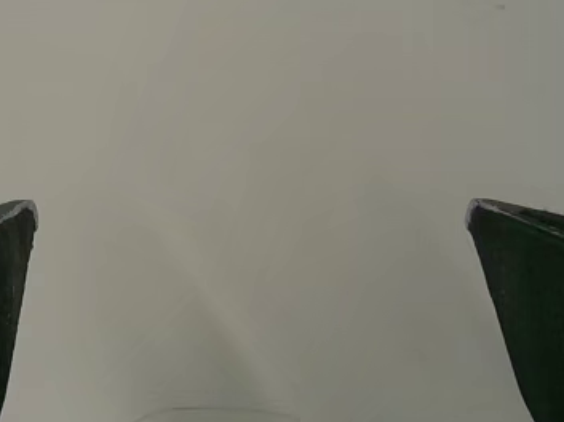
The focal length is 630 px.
Q1. If you stretched a string from the point at (2, 365) straight to the point at (556, 293), how long would it be?
A1. around 2.8 inches

Q2. If you stretched a string from the point at (189, 397) straight to the point at (536, 290), how long would it be?
A2. around 4.5 inches

Q3. If you stretched a string from the point at (499, 5) straight to the point at (291, 355), how long would it be?
A3. around 5.6 inches

